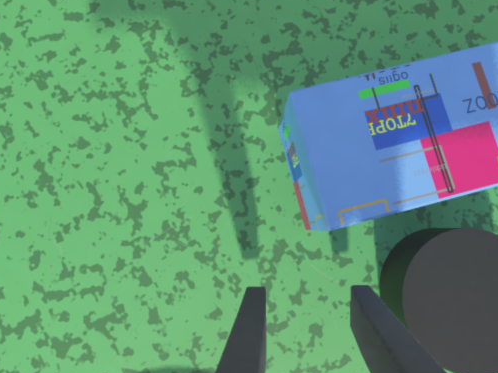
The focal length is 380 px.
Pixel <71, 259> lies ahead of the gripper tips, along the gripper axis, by 0.8 inches.
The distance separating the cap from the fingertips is 2.2 inches.
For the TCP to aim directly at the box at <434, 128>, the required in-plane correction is 1.5 inches to the right and 2.5 inches up.
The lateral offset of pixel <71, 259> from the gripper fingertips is 3.8 inches to the left.
